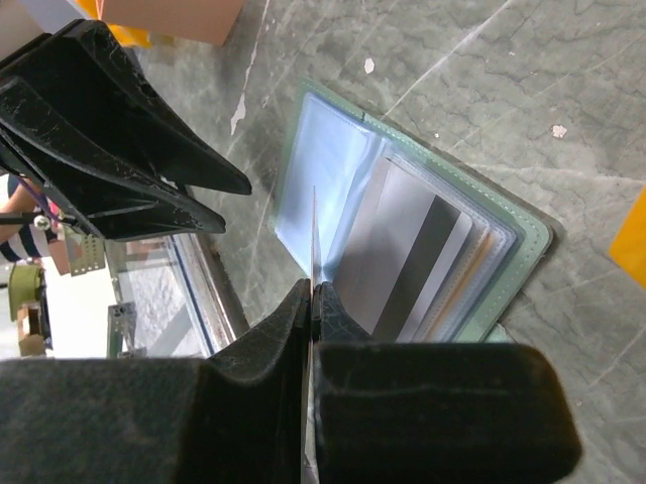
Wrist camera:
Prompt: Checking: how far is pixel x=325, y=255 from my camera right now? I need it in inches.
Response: Its depth is about 8.6 inches.

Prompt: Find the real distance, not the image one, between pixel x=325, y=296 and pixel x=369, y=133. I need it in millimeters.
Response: approx 92 millimeters

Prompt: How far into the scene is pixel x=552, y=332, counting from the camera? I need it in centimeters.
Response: 13.2 centimeters or so.

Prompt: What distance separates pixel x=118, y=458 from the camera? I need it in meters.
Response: Close to 0.029 meters.

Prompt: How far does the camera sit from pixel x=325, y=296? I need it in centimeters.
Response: 12.2 centimeters, roughly.

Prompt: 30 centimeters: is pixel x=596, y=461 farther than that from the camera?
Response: No

